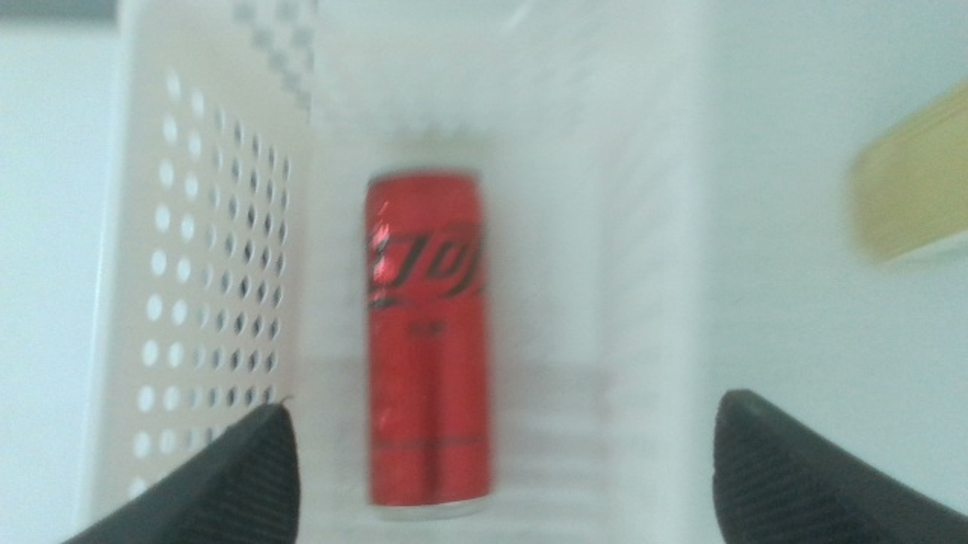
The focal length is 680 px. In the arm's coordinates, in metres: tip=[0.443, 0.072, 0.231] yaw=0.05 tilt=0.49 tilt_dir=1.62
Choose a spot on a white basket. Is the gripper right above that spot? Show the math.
White basket: pixel (197, 302)
Spot straight below the gripper: (500, 393)
Offset right in the picture: about -0.102 m
Offset up in the picture: about 0.038 m
Picture right, in the arm's axes = (cos(yaw), sin(yaw)) = (cos(0.05), sin(0.05)) = (0.999, 0.050)
Picture up, in the arm's axes = (-sin(yaw), cos(yaw)) = (-0.050, 0.999)
Move = offset right * picture right + offset up * picture up = -0.102 * (0.999, 0.050) + 0.038 * (-0.050, 0.999) = (-0.104, 0.033) m
Target = tip + move = (0.443, 0.072) + (-0.104, 0.033) = (0.339, 0.105) m
Distance to move = sqrt((-0.104)^2 + 0.033^2) = 0.109 m
Lined up (within 0.02 m)? 0.109 >= 0.02, so no
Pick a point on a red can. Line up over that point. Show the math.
Red can: pixel (428, 340)
Spot straight below the gripper: (500, 393)
Offset right in the picture: about -0.027 m
Offset up in the picture: about 0.023 m
Picture right, in the arm's axes = (cos(yaw), sin(yaw)) = (cos(0.05), sin(0.05)) = (0.999, 0.050)
Picture up, in the arm's axes = (-sin(yaw), cos(yaw)) = (-0.050, 0.999)
Move = offset right * picture right + offset up * picture up = -0.027 * (0.999, 0.050) + 0.023 * (-0.050, 0.999) = (-0.028, 0.022) m
Target = tip + move = (0.443, 0.072) + (-0.028, 0.022) = (0.415, 0.094) m
Distance to move = sqrt((-0.028)^2 + 0.022^2) = 0.036 m
Already lined up (within 0.02 m)? 0.036 >= 0.02, so no
